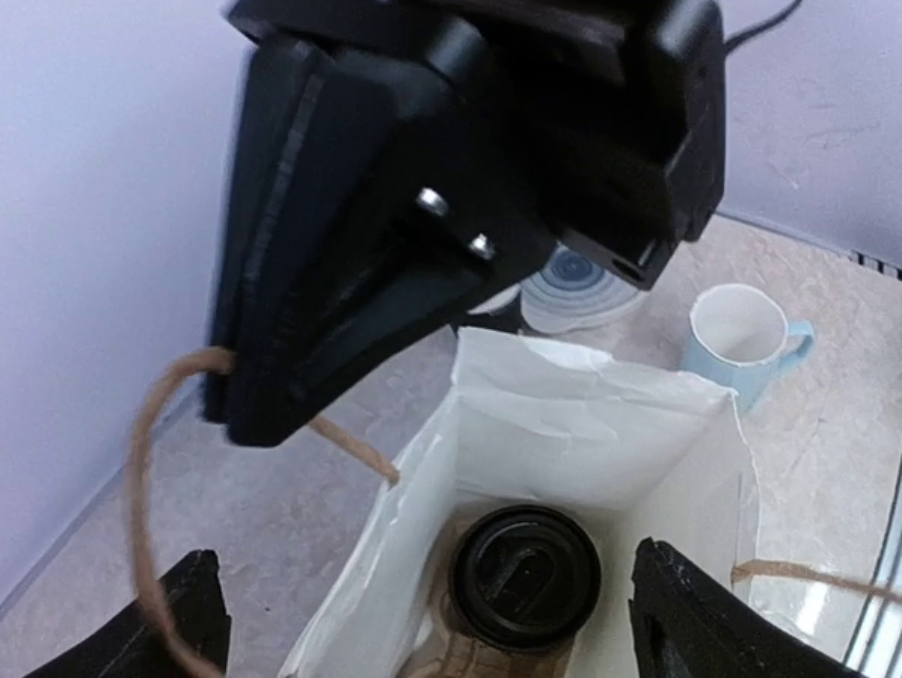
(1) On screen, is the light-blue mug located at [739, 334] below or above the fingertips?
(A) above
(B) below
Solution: A
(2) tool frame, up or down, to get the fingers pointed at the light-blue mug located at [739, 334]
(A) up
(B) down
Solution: B
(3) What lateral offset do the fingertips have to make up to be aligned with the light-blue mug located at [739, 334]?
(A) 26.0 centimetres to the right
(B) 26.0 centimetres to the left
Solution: A
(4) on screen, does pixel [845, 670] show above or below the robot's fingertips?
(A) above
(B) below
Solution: B
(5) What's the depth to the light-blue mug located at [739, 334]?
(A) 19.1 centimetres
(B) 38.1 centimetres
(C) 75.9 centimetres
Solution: B
